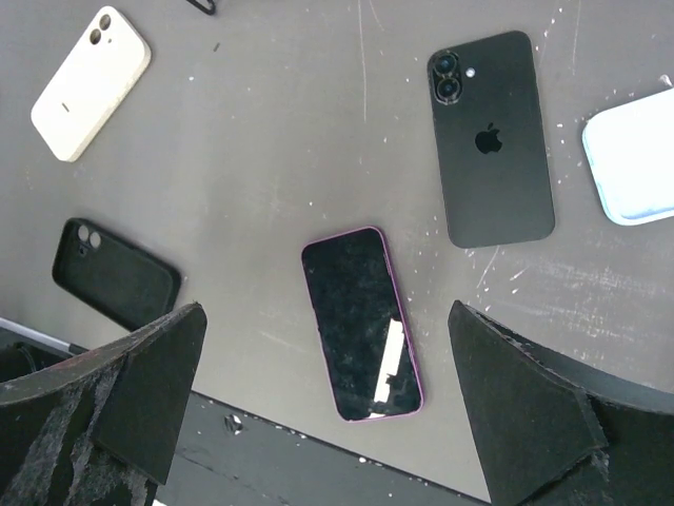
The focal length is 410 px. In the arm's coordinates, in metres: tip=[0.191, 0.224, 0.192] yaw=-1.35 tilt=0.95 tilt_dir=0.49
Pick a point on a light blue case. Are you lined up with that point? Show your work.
Light blue case: pixel (632, 158)
Going straight down, the gripper lands at: (409, 290)
Error right in the picture ≈ 0.146 m
Error up in the picture ≈ 0.088 m
Picture right, in the arm's axes = (cos(yaw), sin(yaw)) = (cos(-1.35), sin(-1.35)) = (0.219, -0.976)
Picture up, in the arm's axes = (-sin(yaw), cos(yaw)) = (0.976, 0.219)
Move = error right × picture right + error up × picture up = 0.146 × (0.219, -0.976) + 0.088 × (0.976, 0.219) = (0.118, -0.123) m
Target = tip + move = (0.191, 0.224) + (0.118, -0.123) = (0.309, 0.101) m
Length of the move = √(0.118² + (-0.123)²) = 0.170 m
Lined up (within 0.02 m)? 0.170 ≥ 0.02, so no
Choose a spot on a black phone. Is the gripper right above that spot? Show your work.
Black phone: pixel (490, 153)
Going straight down, the gripper lands at: (409, 290)
Error right in the picture ≈ 0.059 m
Error up in the picture ≈ 0.098 m
Picture right, in the arm's axes = (cos(yaw), sin(yaw)) = (cos(-1.35), sin(-1.35)) = (0.219, -0.976)
Picture up, in the arm's axes = (-sin(yaw), cos(yaw)) = (0.976, 0.219)
Move = error right × picture right + error up × picture up = 0.059 × (0.219, -0.976) + 0.098 × (0.976, 0.219) = (0.109, -0.036) m
Target = tip + move = (0.191, 0.224) + (0.109, -0.036) = (0.300, 0.188) m
Length of the move = √(0.109² + (-0.036)²) = 0.115 m
Lined up (within 0.02 m)? 0.115 ≥ 0.02, so no
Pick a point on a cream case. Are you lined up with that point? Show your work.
Cream case: pixel (90, 69)
Going straight down, the gripper lands at: (409, 290)
Error right in the picture ≈ -0.311 m
Error up in the picture ≈ 0.212 m
Picture right, in the arm's axes = (cos(yaw), sin(yaw)) = (cos(-1.35), sin(-1.35)) = (0.219, -0.976)
Picture up, in the arm's axes = (-sin(yaw), cos(yaw)) = (0.976, 0.219)
Move = error right × picture right + error up × picture up = -0.311 × (0.219, -0.976) + 0.212 × (0.976, 0.219) = (0.139, 0.350) m
Target = tip + move = (0.191, 0.224) + (0.139, 0.350) = (0.330, 0.574) m
Length of the move = √(0.139² + 0.350²) = 0.377 m
Lined up (within 0.02 m)? 0.377 ≥ 0.02, so no
